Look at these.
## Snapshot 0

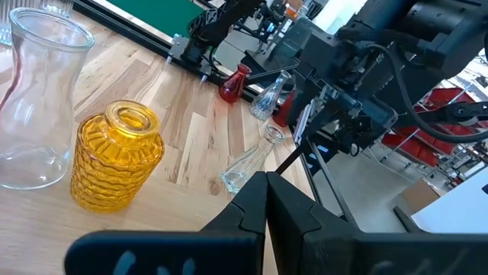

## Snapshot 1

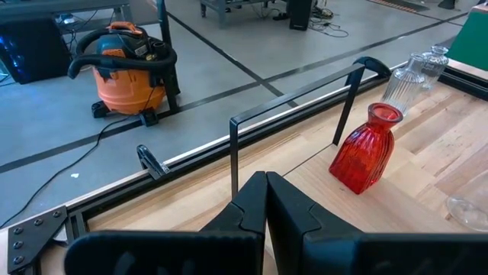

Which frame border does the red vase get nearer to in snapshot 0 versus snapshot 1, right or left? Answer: left
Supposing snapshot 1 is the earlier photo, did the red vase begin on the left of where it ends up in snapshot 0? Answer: no
